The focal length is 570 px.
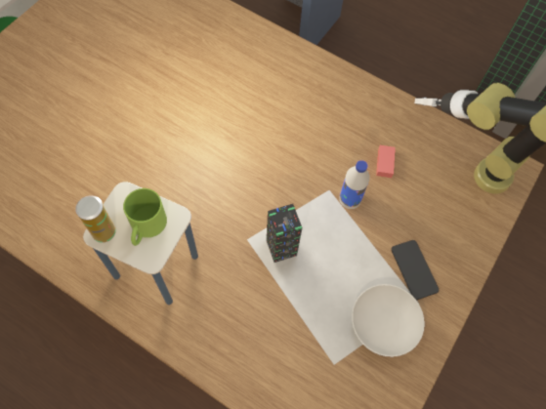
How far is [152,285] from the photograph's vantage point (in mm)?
1496

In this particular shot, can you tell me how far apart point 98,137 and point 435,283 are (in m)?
1.05

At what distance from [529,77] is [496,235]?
0.90 meters

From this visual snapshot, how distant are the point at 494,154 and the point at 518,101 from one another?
0.19m

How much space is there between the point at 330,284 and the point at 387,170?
1.250ft

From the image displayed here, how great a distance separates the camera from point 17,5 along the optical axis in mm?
2364

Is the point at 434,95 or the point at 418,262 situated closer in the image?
the point at 418,262

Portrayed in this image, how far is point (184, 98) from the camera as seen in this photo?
5.763ft

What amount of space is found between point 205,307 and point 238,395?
23.5cm

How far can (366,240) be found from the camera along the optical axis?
156.9cm

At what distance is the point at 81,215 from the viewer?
1136mm

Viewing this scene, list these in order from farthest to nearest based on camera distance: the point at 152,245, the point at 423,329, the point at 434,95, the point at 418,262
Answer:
the point at 434,95 → the point at 418,262 → the point at 423,329 → the point at 152,245

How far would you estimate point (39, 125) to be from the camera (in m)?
1.70

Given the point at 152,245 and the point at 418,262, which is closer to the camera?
the point at 152,245

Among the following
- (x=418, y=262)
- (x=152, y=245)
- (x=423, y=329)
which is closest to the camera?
(x=152, y=245)

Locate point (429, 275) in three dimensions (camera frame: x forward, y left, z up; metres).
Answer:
(1.522, -0.420, -0.192)

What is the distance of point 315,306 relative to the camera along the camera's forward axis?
4.868 feet

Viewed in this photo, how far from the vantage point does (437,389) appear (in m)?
2.04

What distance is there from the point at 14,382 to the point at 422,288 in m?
1.45

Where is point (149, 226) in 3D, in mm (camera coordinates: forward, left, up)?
(1215, 263, -48)

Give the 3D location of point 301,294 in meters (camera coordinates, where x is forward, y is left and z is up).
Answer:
(1.497, -0.075, -0.237)

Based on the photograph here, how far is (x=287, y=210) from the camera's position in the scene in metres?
1.39
